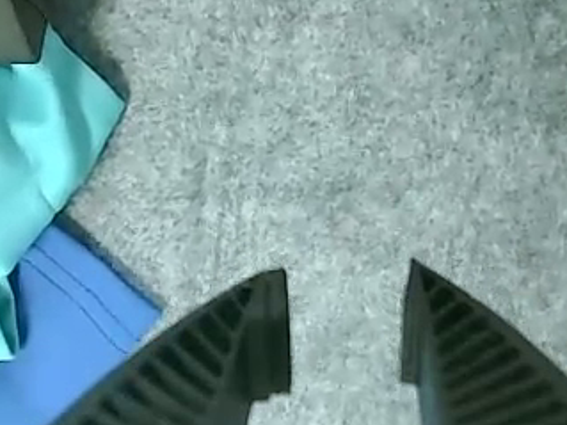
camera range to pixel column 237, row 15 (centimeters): 23.1
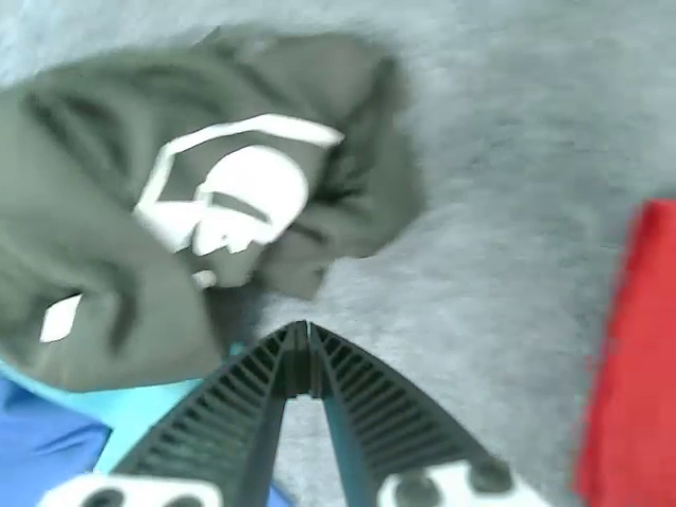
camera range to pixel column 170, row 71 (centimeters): 19.0
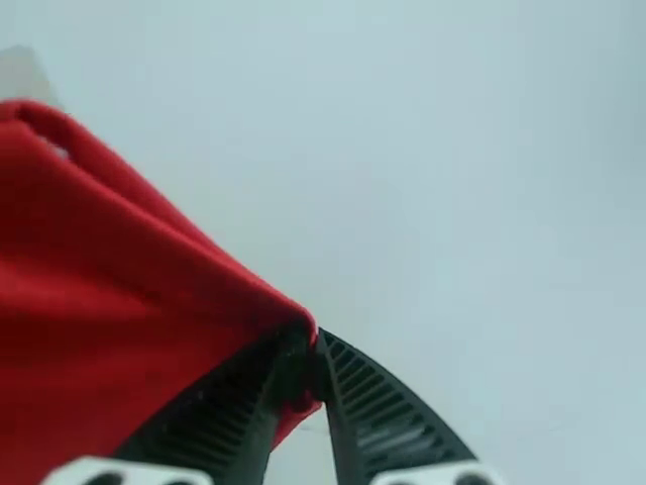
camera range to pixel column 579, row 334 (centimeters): 44.5
